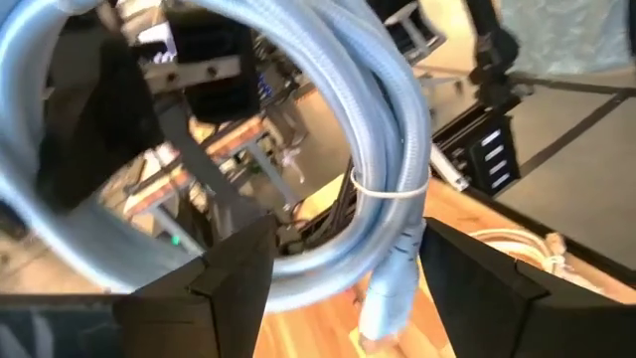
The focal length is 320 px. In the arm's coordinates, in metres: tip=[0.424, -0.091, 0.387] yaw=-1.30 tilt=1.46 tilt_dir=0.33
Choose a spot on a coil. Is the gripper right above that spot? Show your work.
Coil: at (389, 119)
Going straight down, the gripper lands at: (349, 237)
Error right in the picture ≈ 0.028 m
Error up in the picture ≈ 0.004 m
Picture right, in the arm's axes = (cos(yaw), sin(yaw)) = (cos(-1.30), sin(-1.30)) = (0.267, -0.964)
Picture up, in the arm's axes = (-sin(yaw), cos(yaw)) = (0.964, 0.267)
Move = error right * picture right + error up * picture up = 0.028 * (0.267, -0.964) + 0.004 * (0.964, 0.267) = (0.011, -0.026) m
New position = tip + move = (0.424, -0.091) + (0.011, -0.026) = (0.435, -0.117) m
Distance to move = sqrt(0.011^2 + (-0.026)^2) = 0.028 m
Lined up (within 0.02 m)? 0.028 >= 0.02, so no
